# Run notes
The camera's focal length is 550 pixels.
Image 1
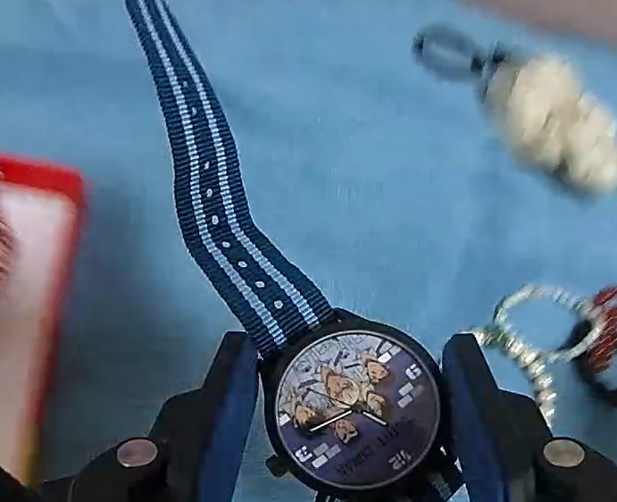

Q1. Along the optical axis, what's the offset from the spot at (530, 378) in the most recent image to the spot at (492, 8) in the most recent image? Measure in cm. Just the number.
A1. 23.9

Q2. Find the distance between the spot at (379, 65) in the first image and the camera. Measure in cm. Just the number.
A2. 37.2

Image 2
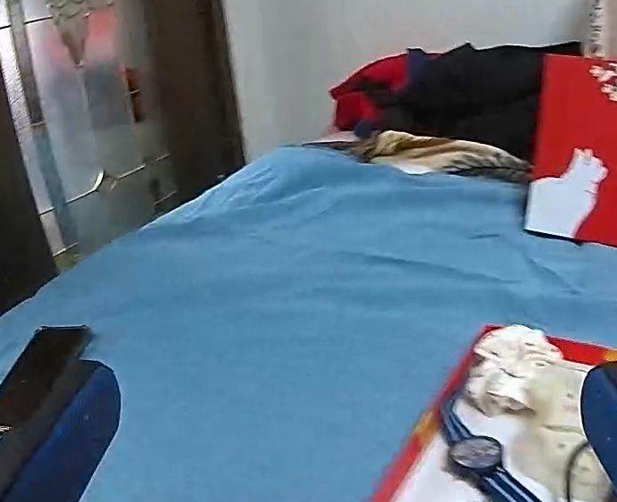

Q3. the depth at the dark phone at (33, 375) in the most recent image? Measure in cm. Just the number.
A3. 48.9

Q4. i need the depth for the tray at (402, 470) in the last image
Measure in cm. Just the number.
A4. 35.7

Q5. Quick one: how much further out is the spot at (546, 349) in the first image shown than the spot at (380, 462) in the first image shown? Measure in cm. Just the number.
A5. 17.0

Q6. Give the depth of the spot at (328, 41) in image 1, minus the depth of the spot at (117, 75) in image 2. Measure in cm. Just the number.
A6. -65.2

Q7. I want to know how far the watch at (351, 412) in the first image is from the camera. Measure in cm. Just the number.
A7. 11.0

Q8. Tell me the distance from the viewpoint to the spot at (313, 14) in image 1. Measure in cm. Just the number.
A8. 39.6

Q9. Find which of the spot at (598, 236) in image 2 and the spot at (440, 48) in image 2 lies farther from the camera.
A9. spot at (440, 48) in image 2

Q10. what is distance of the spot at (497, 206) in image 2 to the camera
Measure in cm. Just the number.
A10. 71.4

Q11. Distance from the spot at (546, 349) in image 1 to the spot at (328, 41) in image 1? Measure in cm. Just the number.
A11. 25.7

